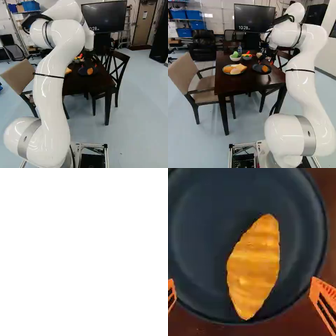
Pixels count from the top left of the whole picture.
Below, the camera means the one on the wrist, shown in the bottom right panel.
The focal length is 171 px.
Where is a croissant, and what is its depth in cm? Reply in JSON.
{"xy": [253, 269], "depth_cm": 21.1}
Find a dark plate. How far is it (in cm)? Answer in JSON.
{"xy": [197, 197], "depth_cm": 24.8}
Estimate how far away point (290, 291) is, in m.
0.245
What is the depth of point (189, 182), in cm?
24.4
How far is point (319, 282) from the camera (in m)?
0.164
